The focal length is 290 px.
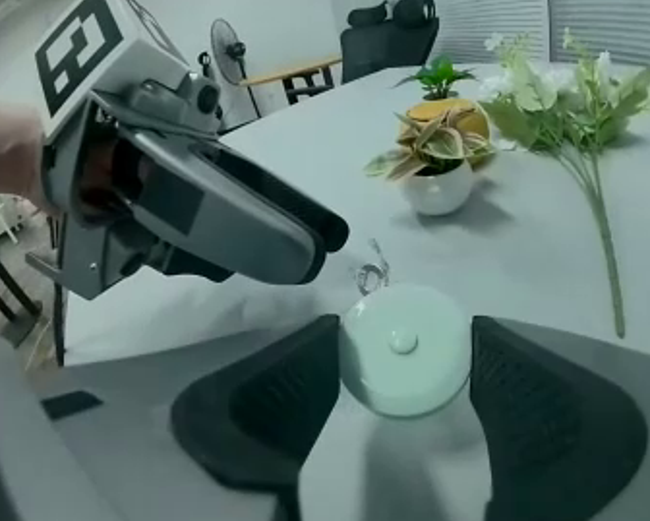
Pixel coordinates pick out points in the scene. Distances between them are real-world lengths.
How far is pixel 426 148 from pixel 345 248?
0.346 feet

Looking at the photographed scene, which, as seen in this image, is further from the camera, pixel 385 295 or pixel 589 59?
pixel 589 59

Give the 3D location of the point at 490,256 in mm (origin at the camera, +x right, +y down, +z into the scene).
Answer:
(112, 2, 182)

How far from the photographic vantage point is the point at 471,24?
0.90 m

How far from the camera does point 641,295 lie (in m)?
0.11

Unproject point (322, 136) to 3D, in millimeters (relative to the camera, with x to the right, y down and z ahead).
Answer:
(-11, -209, 477)

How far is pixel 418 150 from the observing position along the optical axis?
193mm

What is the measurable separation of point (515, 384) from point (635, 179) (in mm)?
253

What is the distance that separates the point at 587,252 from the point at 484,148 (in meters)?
0.10

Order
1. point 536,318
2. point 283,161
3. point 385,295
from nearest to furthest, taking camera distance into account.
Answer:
point 385,295 < point 536,318 < point 283,161

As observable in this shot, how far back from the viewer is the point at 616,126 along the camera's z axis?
18.2 cm

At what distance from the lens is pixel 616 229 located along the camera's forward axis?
0.14 meters

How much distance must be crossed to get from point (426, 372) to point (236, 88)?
4244mm

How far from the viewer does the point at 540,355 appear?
2.46 inches

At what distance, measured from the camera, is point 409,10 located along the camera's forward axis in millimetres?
912

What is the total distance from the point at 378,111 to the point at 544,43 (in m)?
0.76

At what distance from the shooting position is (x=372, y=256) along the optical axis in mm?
228

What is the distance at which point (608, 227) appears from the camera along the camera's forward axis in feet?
0.48

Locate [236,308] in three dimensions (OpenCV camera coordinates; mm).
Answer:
(-68, 38, 237)

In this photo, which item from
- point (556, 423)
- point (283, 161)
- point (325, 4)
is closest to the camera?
point (556, 423)

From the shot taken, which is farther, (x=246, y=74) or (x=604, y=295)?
(x=246, y=74)

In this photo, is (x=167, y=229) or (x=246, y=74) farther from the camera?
(x=246, y=74)

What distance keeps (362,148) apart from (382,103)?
22.3cm
